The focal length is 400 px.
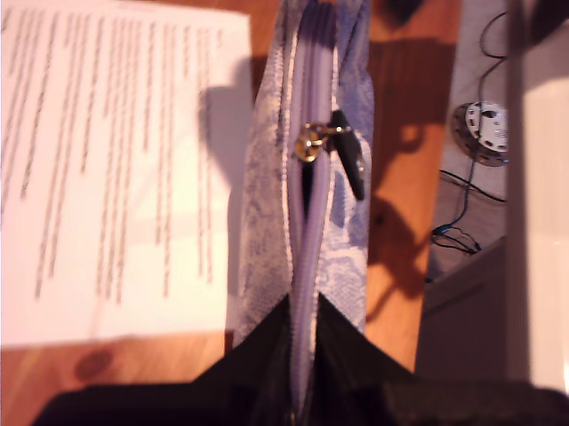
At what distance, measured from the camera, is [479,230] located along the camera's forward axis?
1054mm

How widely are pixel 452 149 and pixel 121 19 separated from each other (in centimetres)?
105.6

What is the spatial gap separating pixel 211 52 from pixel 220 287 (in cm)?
15.2

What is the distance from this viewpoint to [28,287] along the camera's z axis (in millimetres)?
182

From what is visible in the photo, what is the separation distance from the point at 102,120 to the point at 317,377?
18.8 centimetres

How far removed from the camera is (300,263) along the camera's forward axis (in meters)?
0.107

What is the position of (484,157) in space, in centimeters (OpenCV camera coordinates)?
(55.3, -17.3, 115.5)

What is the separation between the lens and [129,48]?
0.244 metres

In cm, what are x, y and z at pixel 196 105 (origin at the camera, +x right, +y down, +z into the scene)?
(-5.6, -6.7, 24.0)

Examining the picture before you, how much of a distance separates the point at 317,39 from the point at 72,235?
14.7 cm

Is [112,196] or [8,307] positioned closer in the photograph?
[8,307]

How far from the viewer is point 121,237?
200mm

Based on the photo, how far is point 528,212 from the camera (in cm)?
25.7

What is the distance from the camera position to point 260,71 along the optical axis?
262 mm

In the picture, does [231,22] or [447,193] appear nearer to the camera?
[231,22]

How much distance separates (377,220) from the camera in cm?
24.1

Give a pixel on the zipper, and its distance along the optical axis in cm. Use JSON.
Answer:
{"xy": [311, 223], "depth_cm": 11.0}

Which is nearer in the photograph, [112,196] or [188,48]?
[112,196]
